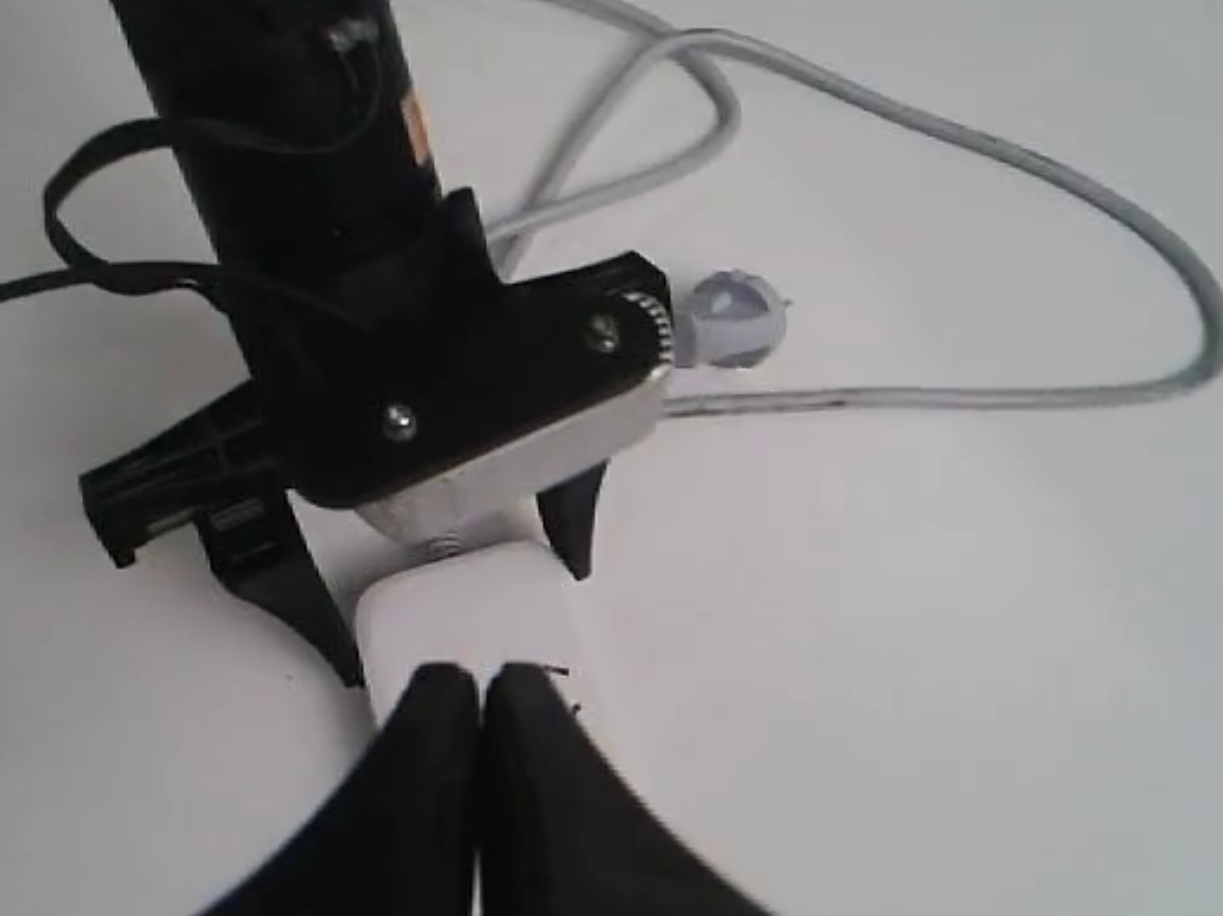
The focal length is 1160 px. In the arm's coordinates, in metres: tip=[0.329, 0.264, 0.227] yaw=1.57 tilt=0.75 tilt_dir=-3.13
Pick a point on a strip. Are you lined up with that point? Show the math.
Strip: at (463, 617)
Going straight down, the gripper lands at: (456, 905)
Error right in the image ≈ 0.000 m
Error up in the image ≈ 0.080 m
Image right, in the arm's axes = (cos(yaw), sin(yaw)) = (cos(1.57), sin(1.57)) = (0.001, 1.000)
Image up, in the arm's axes = (-sin(yaw), cos(yaw)) = (-1.000, 0.001)
Move = error right × image right + error up × image up = 0.000 × (0.001, 1.000) + 0.080 × (-1.000, 0.001) = (-0.080, 0.000) m
Target = tip + move = (0.329, 0.264) + (-0.080, 0.000) = (0.249, 0.264) m
Distance to move = √((-0.080)² + 0.000²) = 0.080 m
Lined up (within 0.02 m)? 0.080 ≥ 0.02, so no
